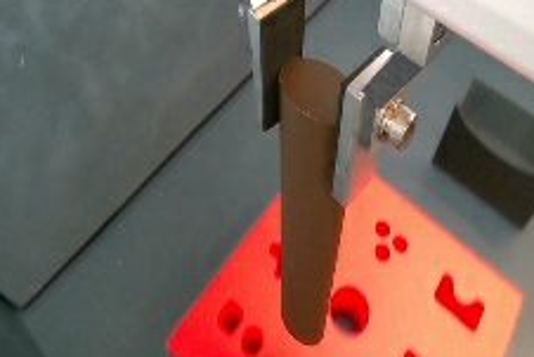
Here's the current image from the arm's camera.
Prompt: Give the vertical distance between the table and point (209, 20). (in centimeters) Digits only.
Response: 6.2

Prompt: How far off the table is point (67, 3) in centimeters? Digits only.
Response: 12.3

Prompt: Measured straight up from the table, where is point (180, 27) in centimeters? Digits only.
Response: 7.1

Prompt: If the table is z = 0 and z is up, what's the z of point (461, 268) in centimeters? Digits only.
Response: 4.9

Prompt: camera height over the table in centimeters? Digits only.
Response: 35.2

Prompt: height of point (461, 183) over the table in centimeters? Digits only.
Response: 0.0

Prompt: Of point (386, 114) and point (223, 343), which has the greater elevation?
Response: point (386, 114)

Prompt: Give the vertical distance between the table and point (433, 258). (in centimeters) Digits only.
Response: 4.9

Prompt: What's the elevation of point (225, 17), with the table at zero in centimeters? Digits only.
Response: 5.5

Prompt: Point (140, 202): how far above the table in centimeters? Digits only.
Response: 0.0

